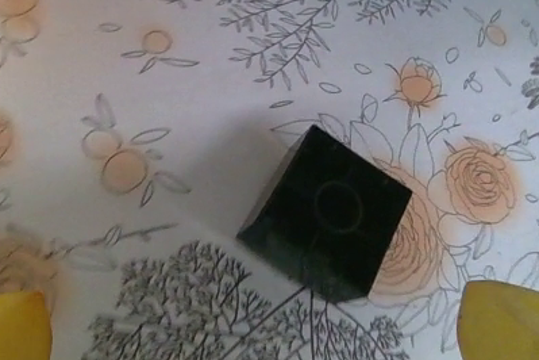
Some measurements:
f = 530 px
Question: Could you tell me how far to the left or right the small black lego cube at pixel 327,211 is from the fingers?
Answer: 1.9 centimetres right.

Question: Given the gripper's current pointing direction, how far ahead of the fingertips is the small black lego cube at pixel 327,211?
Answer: 3.7 centimetres.

